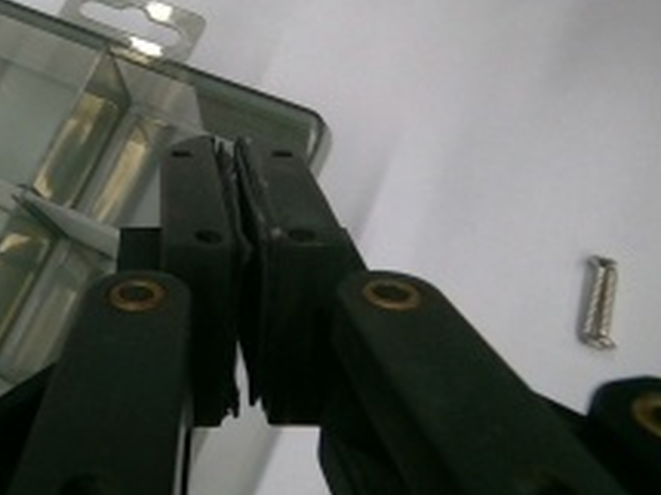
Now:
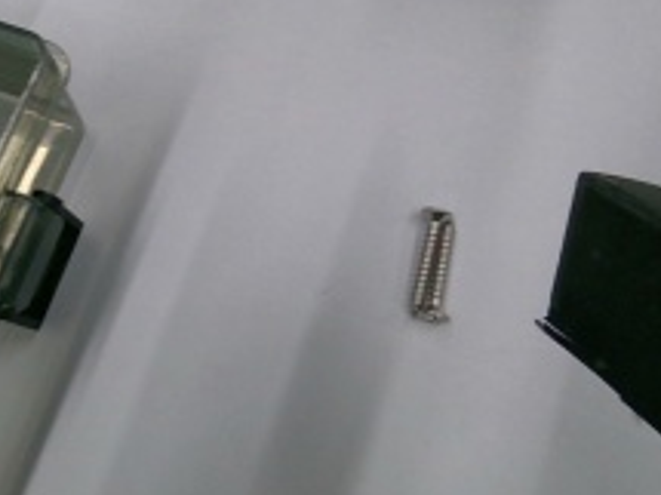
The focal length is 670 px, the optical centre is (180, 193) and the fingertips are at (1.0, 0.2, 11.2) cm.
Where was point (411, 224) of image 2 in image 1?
[579, 269]
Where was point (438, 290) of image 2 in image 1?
[605, 323]
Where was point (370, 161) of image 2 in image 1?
[544, 215]
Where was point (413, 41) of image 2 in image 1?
[574, 119]
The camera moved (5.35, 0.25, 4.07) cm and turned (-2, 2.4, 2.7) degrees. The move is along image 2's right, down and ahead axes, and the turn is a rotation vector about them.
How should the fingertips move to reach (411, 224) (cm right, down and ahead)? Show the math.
Same point in image 1: (579, 269)
Lens distortion: small
Without the rotation = (579, 269) rotated by (2, -2.4, -2.7) degrees = (543, 226)
Parallax in x = 543 - 411 = 132 px
Pixels from centre = 543 - 180 = 363 px
Depth = (focal length · move right - pixels from centre · move ahead) / parallax = (670 · 5.35 - 363 · 4.07) / 132 = (3584.5 - 1477.41) / 132 = 2107.09 / 132 = 16.0 cm
Right of the camera = (x - centre x) · depth / focal length = (411 - 180) · 16.0 / 670 = 5.5 cm
Down from the camera = (y - centre y) · depth / focal length = (224 - 193) · 16.0 / 670 = 0.7 cm
Offset = (right, down, depth) - fingertips = (5.5, 0.7, 16.0) - (1.0, 0.2, 11.2) = (4.5, 0.5, 4.8) cm
Between the fingers? no
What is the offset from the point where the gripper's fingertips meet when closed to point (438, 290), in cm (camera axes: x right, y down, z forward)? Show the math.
Same point in image 1: (605, 323)
Lens distortion: small
Without the rotation = (605, 323) rotated by (2, -2.4, -2.7) degrees = (569, 277)
Parallax in x = 569 - 438 = 131 px
Pixels from centre = 569 - 180 = 389 px
Depth = (focal length · move right - pixels from centre · move ahead) / parallax = (670 · 5.35 - 389 · 4.07) / 131 = (3584.5 - 1583.23) / 131 = 2001.27 / 131 = 15.3 cm
Right of the camera = (x - centre x) · depth / focal length = (438 - 180) · 15.3 / 670 = 5.9 cm
Down from the camera = (y - centre y) · depth / focal length = (290 - 193) · 15.3 / 670 = 2.2 cm
Offset = (right, down, depth) - fingertips = (5.9, 2.2, 15.3) - (1.0, 0.2, 11.2) = (4.9, 2.0, 4.1) cm
Between the fingers? no
